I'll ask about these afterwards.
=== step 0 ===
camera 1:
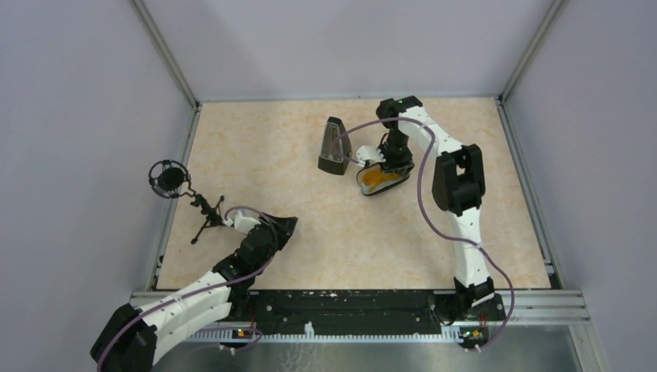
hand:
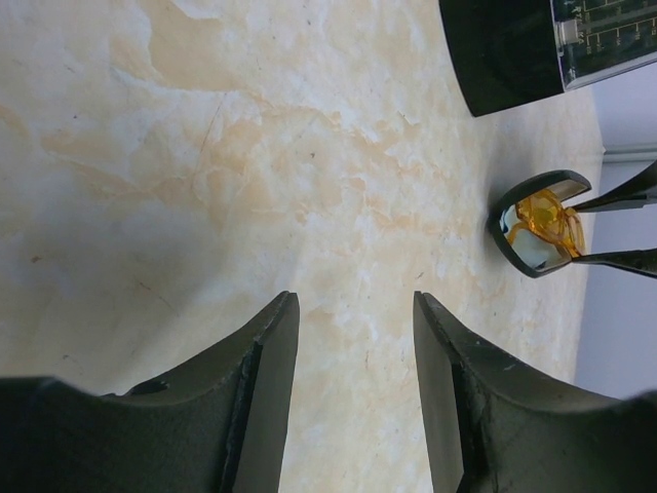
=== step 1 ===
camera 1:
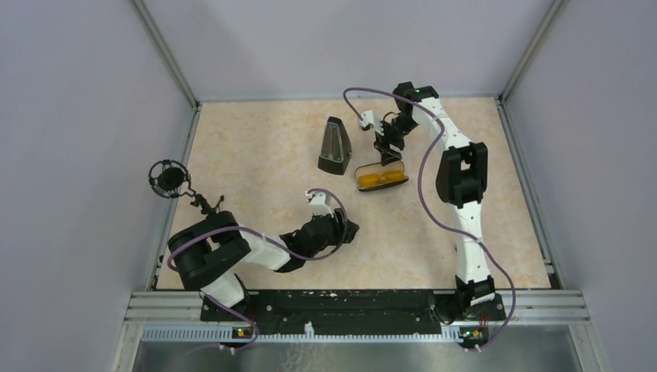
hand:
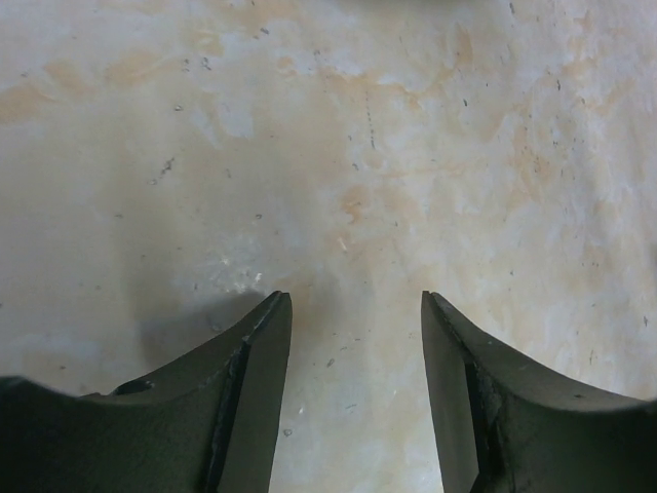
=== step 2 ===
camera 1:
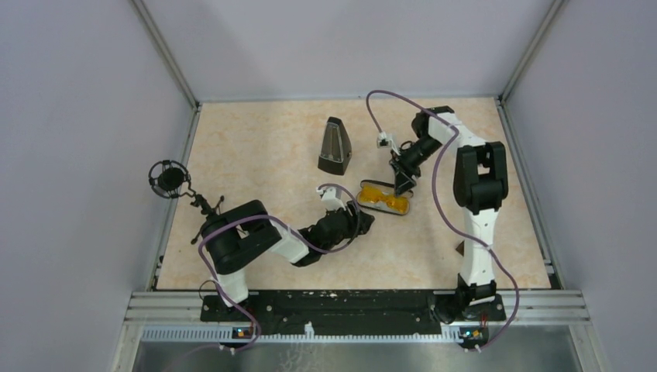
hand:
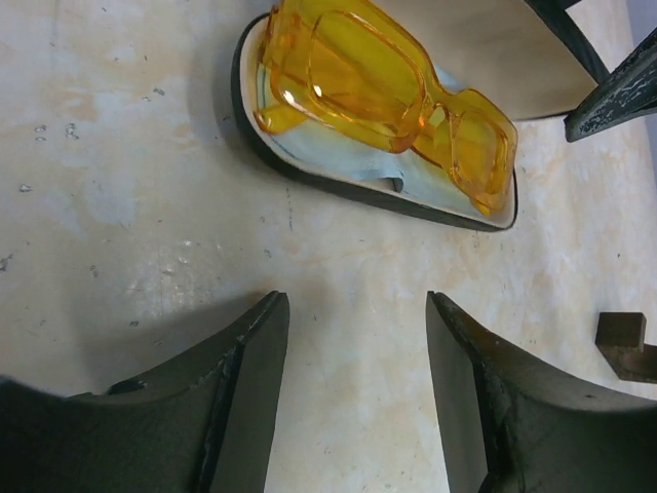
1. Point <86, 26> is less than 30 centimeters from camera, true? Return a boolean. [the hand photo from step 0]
True
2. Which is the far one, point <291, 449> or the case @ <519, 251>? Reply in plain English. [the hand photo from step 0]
It would be the case @ <519, 251>.
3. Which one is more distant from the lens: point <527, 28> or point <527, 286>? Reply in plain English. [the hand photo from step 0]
Point <527, 286> is the farther one.
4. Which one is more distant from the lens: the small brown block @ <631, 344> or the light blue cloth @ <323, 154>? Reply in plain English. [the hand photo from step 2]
The farther one is the small brown block.
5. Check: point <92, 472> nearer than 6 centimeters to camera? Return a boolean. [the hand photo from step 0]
True
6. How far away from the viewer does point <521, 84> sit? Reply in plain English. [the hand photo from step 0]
Maybe 29.5 centimeters.
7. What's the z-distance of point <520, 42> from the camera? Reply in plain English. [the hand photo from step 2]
The depth is 16.4 centimeters.
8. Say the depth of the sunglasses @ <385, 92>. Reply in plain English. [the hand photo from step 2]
Somewhere near 16.6 centimeters.
